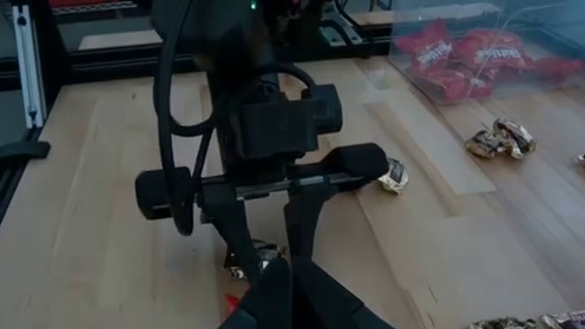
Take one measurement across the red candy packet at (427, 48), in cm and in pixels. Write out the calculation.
True size ≈ 5.1 cm
Edges: (419, 32), (438, 68)
Apparent size = √((438 - 419)² + (68 - 32)²) = 41 px
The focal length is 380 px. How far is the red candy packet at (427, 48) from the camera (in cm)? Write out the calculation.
Depth = focal length × true size / apparent size = 380 × 5.1 / 41 = 47.3 cm
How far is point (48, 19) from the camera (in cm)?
49.2
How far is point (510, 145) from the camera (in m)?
0.384
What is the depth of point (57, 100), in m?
0.516
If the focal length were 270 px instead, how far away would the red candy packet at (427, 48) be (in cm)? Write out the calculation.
Depth = focal length × true size / apparent size = 270 × 5.1 / 41 = 33.6 cm
